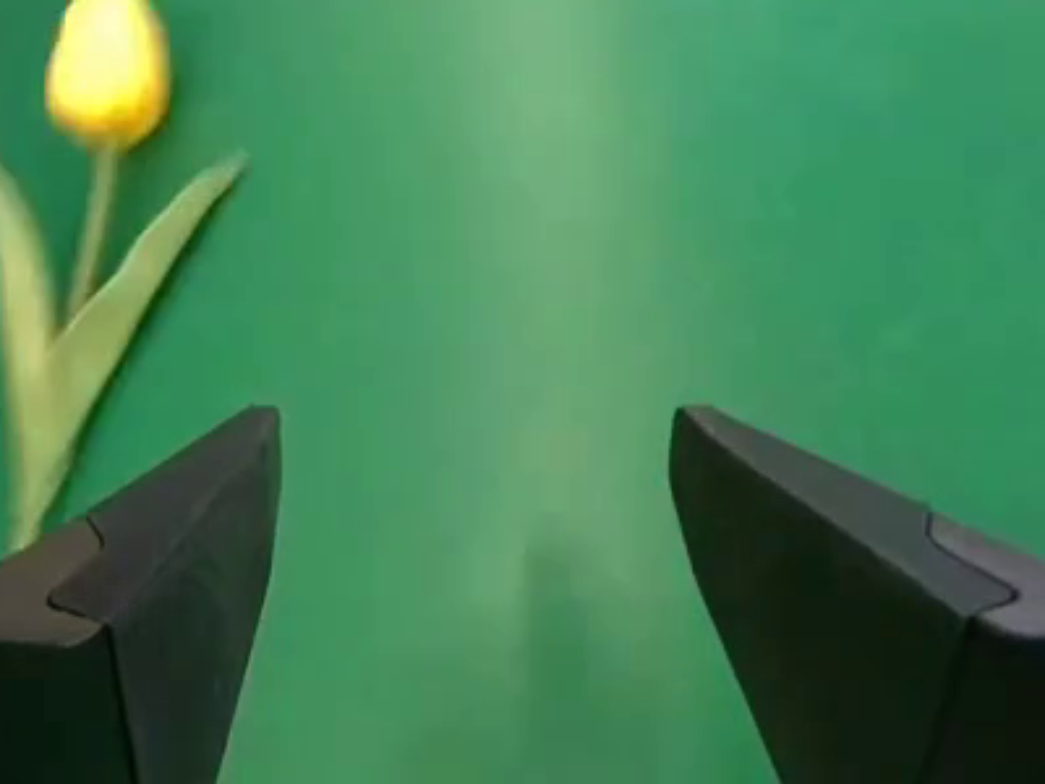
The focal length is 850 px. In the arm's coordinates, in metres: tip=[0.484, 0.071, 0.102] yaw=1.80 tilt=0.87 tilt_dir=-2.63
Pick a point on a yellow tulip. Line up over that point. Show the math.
Yellow tulip: pixel (108, 58)
Where the gripper would land: (597, 570)
Error right in the picture ≈ -0.127 m
Error up in the picture ≈ 0.150 m
Picture right, in the arm's axes = (cos(yaw), sin(yaw)) = (cos(1.80), sin(1.80)) = (-0.227, 0.974)
Picture up, in the arm's axes = (-sin(yaw), cos(yaw)) = (-0.974, -0.227)
Move = error right · picture right + error up · picture up = -0.127 · (-0.227, 0.974) + 0.150 · (-0.974, -0.227) = (-0.117, -0.158) m
Goal = tip + move = (0.484, 0.071) + (-0.117, -0.158) = (0.367, -0.087) m
Distance to move = √((-0.117)² + (-0.158)²) = 0.197 m
Lined up already (within 0.02 m)? 0.197 ≥ 0.02, so no
